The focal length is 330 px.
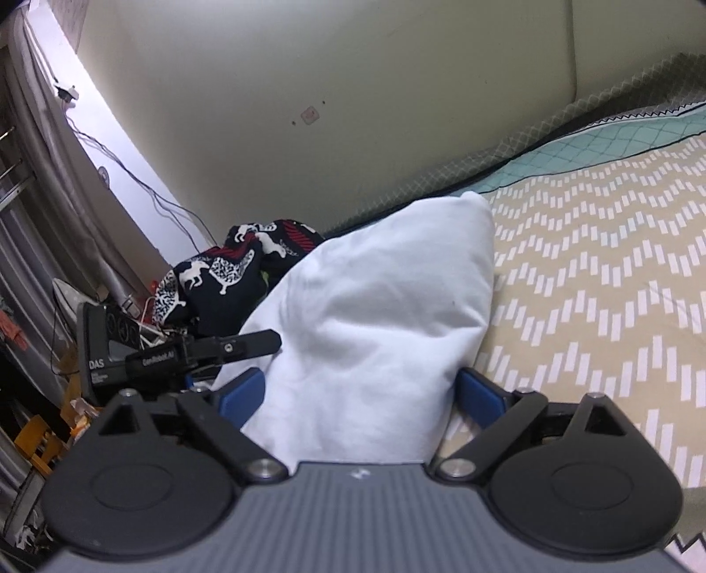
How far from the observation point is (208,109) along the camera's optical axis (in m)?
0.537

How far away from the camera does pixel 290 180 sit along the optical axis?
58.9cm

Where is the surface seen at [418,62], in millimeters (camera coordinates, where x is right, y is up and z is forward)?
(78, 308, 338)

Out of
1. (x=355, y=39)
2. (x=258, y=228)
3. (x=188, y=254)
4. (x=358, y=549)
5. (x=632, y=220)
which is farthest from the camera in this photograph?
(x=188, y=254)

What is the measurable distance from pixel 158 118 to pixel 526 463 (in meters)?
0.918

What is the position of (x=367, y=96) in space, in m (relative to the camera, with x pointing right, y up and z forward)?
(0.012, 0.291, 0.407)

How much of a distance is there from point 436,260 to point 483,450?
11.8cm

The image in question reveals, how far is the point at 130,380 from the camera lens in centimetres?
19.7

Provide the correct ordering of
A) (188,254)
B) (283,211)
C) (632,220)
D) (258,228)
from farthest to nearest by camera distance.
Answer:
(188,254) > (283,211) > (258,228) > (632,220)

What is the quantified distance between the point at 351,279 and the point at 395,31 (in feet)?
1.217

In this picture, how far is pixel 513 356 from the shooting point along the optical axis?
0.139 meters

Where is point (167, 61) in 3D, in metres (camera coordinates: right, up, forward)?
(-0.424, 0.519, 0.474)

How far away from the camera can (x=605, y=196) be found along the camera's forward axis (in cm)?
17.6

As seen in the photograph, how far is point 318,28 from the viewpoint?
34.9 centimetres

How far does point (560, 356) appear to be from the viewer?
0.120 metres

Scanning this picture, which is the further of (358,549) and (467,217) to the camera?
(467,217)

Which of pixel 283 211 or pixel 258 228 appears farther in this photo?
pixel 283 211

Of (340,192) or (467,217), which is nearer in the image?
(467,217)

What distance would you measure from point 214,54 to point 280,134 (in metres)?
0.225

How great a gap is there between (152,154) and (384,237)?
34.76 inches

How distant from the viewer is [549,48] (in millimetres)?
244

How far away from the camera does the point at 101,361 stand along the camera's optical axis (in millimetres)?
201

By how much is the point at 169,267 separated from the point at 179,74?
526 millimetres
